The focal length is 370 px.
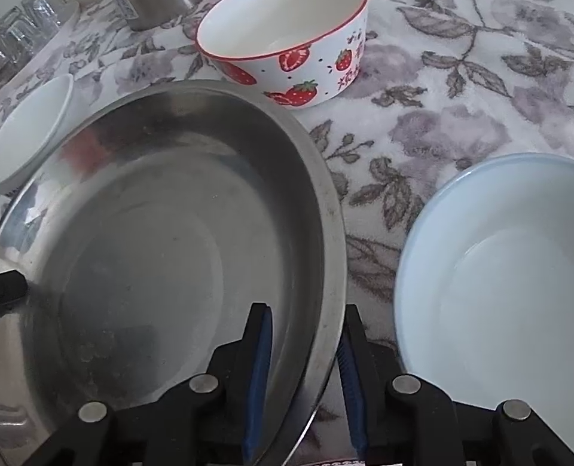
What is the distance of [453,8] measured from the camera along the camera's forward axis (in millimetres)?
241

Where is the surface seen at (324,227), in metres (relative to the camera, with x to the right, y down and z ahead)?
(0.013, -0.002, 0.122)

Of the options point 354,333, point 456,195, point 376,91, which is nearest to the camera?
point 354,333

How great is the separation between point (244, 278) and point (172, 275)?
4.0cm

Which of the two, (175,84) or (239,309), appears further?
(175,84)

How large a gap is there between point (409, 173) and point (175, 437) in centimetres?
17.1

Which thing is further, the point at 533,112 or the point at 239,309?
the point at 533,112

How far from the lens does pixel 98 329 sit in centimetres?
17.7

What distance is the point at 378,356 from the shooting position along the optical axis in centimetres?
9.1

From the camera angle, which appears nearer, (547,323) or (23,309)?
(547,323)

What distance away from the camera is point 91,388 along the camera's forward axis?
0.165 metres

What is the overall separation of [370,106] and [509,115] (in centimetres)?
8.9

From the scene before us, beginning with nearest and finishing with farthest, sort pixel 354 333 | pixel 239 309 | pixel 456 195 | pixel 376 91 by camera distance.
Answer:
pixel 354 333 < pixel 456 195 < pixel 239 309 < pixel 376 91

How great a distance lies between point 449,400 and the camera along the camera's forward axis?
0.229 feet

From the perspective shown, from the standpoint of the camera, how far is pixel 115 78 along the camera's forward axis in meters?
0.326

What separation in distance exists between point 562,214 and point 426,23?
0.604 feet

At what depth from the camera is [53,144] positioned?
0.220 metres

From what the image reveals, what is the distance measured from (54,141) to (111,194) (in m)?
0.071

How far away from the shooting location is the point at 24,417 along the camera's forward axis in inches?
5.91

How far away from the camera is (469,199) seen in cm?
12.6

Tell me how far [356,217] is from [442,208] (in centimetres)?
6.8

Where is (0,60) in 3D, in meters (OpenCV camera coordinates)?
(-0.541, -0.314, 0.472)

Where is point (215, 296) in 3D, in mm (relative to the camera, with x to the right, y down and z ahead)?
(-32, 29, 163)
